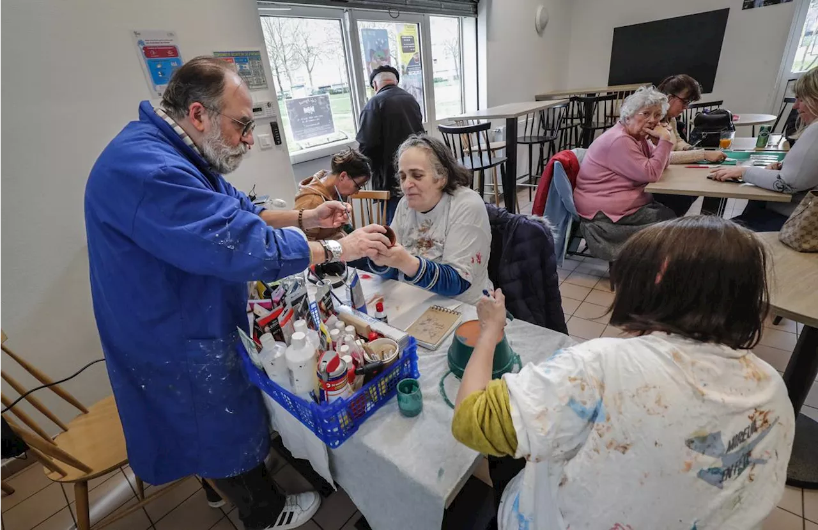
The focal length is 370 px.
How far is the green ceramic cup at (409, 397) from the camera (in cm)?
91.0
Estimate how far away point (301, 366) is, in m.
0.88
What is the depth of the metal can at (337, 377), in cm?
86.3
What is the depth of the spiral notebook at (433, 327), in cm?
124.4
